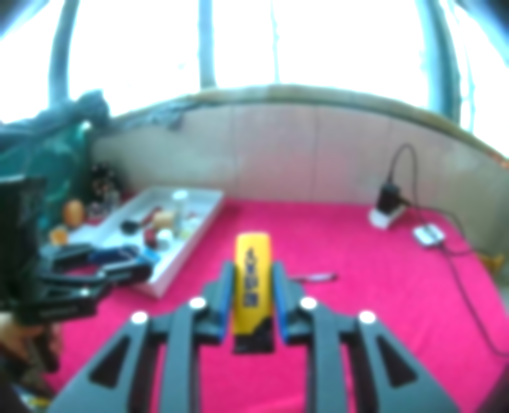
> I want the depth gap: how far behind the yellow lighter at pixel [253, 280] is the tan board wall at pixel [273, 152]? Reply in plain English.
Taking the yellow lighter at pixel [253, 280] as the reference, the tan board wall at pixel [273, 152] is farther away by 13.6 inches.
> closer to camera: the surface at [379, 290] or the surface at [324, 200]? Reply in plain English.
Out of the surface at [379, 290] and the surface at [324, 200], closest to the camera is the surface at [379, 290].
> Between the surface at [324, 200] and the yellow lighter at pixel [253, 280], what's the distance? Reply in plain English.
The direct distance between the surface at [324, 200] and the yellow lighter at pixel [253, 280] works out to 17.1 inches.
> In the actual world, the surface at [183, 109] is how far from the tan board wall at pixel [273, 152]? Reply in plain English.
Measured point to point, the surface at [183, 109] and the tan board wall at pixel [273, 152] are 10.2 inches apart.
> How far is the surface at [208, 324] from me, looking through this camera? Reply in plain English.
The image puts the surface at [208, 324] at a depth of 2.8 inches.
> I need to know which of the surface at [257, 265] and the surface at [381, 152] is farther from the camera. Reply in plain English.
Depth comparison of the surface at [257, 265] and the surface at [381, 152]: the farther is the surface at [381, 152].
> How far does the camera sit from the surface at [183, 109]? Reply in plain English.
The distance from the camera to the surface at [183, 109] is 16.9 inches.
